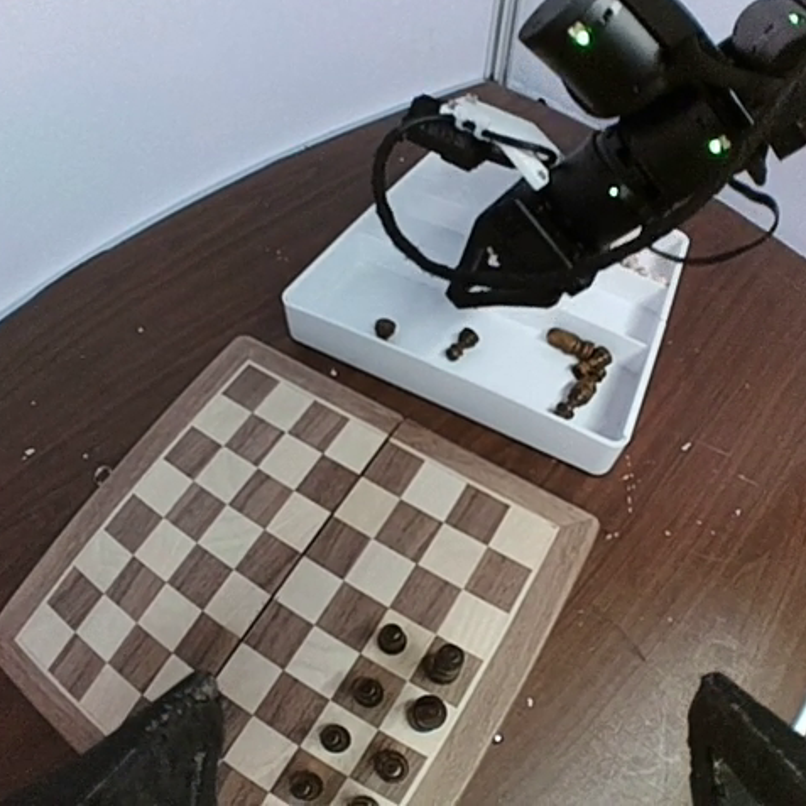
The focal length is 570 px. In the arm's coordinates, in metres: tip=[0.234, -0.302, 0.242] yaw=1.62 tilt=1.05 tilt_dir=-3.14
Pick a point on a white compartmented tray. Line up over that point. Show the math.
White compartmented tray: pixel (375, 269)
Going straight down, the gripper lands at: (427, 753)
Gap right in the image ≈ -0.057 m
Gap up in the image ≈ 0.373 m
Image right, in the arm's axes = (cos(yaw), sin(yaw)) = (cos(1.62), sin(1.62)) = (-0.049, 0.999)
Image up, in the arm's axes = (-sin(yaw), cos(yaw)) = (-0.999, -0.049)
Move = gap right · image right + gap up · image up = -0.057 · (-0.049, 0.999) + 0.373 · (-0.999, -0.049) = (-0.370, -0.075) m
Target = tip + move = (0.234, -0.302) + (-0.370, -0.075) = (-0.136, -0.377) m
Length of the move = √((-0.370)² + (-0.075)²) = 0.378 m
Lined up to begin with (within 0.02 m)? 0.378 ≥ 0.02, so no
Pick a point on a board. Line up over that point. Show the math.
Board: pixel (281, 519)
Going straight down, the gripper lands at: (427, 753)
Gap right in the image ≈ -0.091 m
Gap up in the image ≈ 0.129 m
Image right, in the arm's axes = (cos(yaw), sin(yaw)) = (cos(1.62), sin(1.62)) = (-0.049, 0.999)
Image up, in the arm's axes = (-sin(yaw), cos(yaw)) = (-0.999, -0.049)
Move = gap right · image right + gap up · image up = -0.091 · (-0.049, 0.999) + 0.129 · (-0.999, -0.049) = (-0.124, -0.097) m
Target = tip + move = (0.234, -0.302) + (-0.124, -0.097) = (0.110, -0.399) m
Length of the move = √((-0.124)² + (-0.097)²) = 0.157 m
Lined up to begin with (within 0.02 m)? 0.157 ≥ 0.02, so no
